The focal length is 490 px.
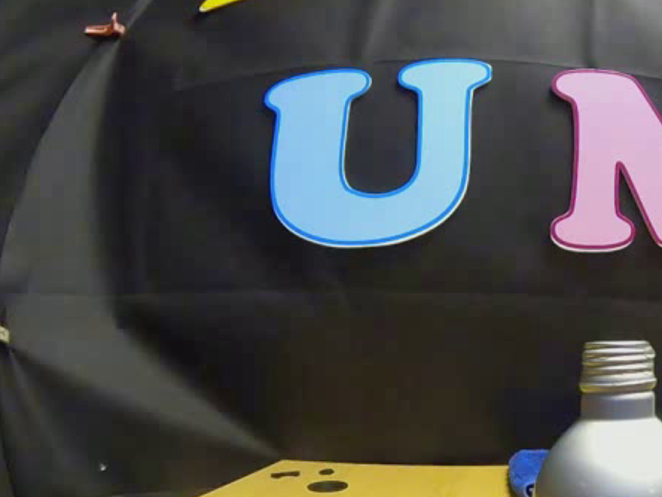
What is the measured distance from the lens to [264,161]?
656mm

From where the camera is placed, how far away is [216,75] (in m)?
0.727

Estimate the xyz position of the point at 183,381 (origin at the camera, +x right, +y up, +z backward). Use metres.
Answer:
(-0.233, -0.200, -0.671)

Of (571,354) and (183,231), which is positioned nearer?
(571,354)

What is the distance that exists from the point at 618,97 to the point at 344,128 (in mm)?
351

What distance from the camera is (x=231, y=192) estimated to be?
26.42 inches

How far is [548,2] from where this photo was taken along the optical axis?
0.563 meters

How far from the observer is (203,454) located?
639 millimetres

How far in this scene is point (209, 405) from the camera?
0.659 meters

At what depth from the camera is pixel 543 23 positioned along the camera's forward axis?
21.98 inches

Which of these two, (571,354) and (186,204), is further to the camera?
(186,204)

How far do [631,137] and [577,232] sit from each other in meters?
0.162

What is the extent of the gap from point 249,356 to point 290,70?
455 mm

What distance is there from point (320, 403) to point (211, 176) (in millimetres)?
394

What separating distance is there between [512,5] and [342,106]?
28.6 cm

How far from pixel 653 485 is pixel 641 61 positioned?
635 millimetres

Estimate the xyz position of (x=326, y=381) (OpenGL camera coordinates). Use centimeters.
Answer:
(-1.1, -19.1, -60.2)

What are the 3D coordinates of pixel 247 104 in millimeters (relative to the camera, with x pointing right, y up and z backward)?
(-143, 242, -686)

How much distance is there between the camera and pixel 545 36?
21.83 inches

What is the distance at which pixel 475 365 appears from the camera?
537 millimetres
